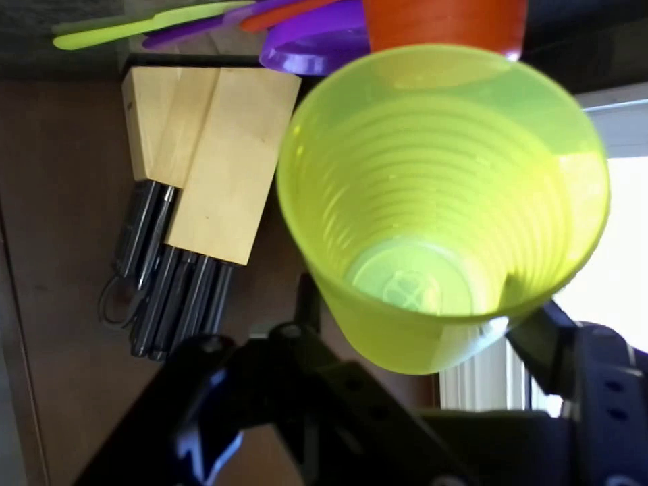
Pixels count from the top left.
Query: Can you tell if the surface at 444,165 is closer to the camera than the knife block @ 229,162?
(1) Yes (2) No
Result: (1)
Query: Distance between the knife block @ 229,162 and the surface at 216,61 please
(1) 106 millimeters (2) 192 millimeters
Result: (1)
Query: Give me the range from the camera to the surface at 216,61.
(1) 297 millimeters (2) 521 millimeters
Result: (2)
Query: The surface at 433,106 closer than 100 millimeters to the lens?
(1) No (2) Yes
Result: (1)
Query: Camera-to-surface at 603,263 range?
(1) 1273 millimeters (2) 672 millimeters
Result: (2)
Query: Report the depth value at the surface at 250,161.
(1) 554 millimeters (2) 865 millimeters
Result: (1)
Query: How far away from the viewer does the surface at 246,87 sit?
(1) 544 millimeters (2) 264 millimeters
Result: (1)
Query: Judge whether the surface at 587,87 lies more than 900 millimeters away from the camera.
(1) No (2) Yes
Result: (1)
